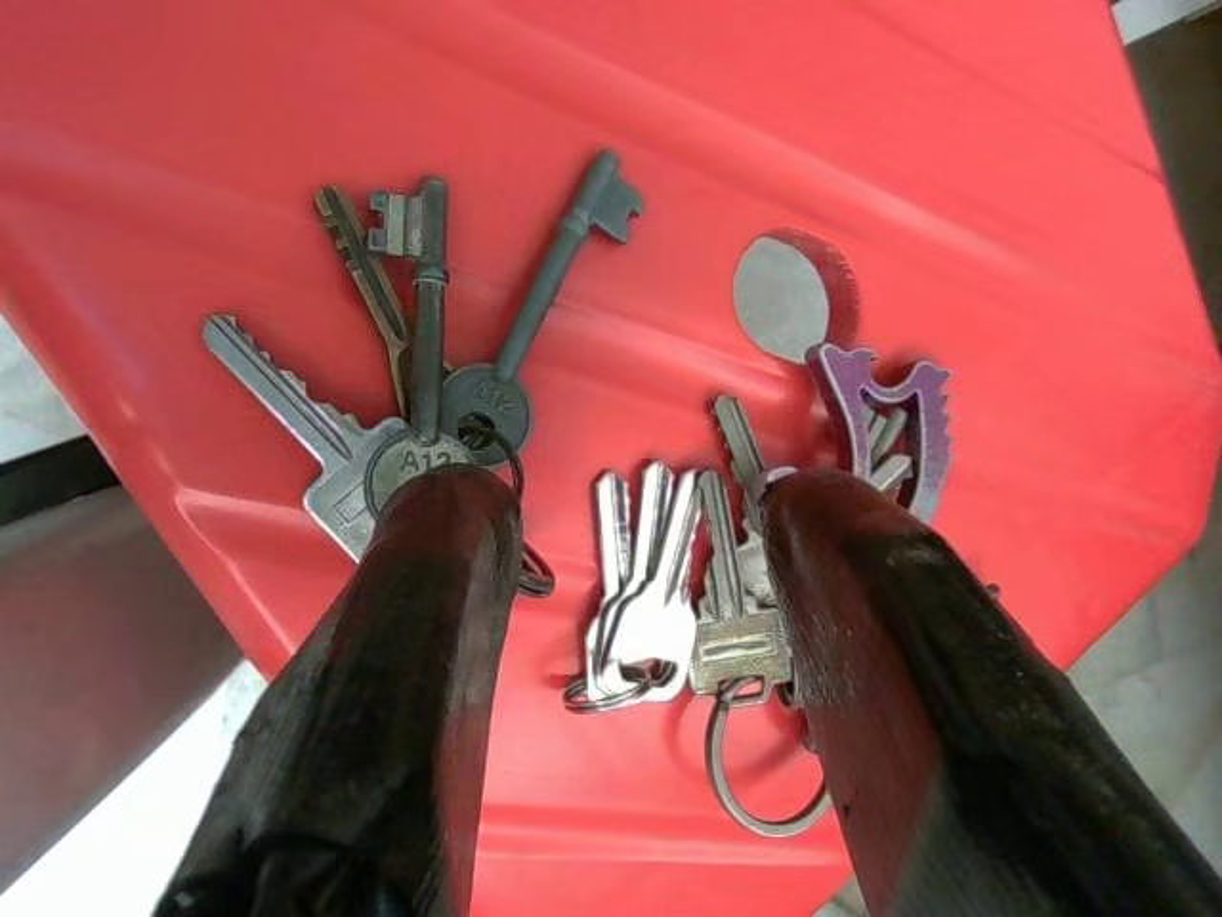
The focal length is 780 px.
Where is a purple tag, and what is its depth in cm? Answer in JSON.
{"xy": [881, 426], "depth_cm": 16.8}
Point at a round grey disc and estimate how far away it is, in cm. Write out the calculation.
Location: (783, 297)
Opposite edges: (739, 261), (823, 339)
Size in pixels = sqrt((823 - 739)^2 + (339 - 261)^2) = 115 px
Physical size: about 2.5 cm
Distance from the camera = focal length * physical size / size in pixels = 780 * 2.5 / 115 = 17.0 cm
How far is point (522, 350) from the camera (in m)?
0.136
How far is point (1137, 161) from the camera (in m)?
0.193
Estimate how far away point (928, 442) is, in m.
0.171
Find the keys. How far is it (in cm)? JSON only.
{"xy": [659, 575], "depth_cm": 14.9}
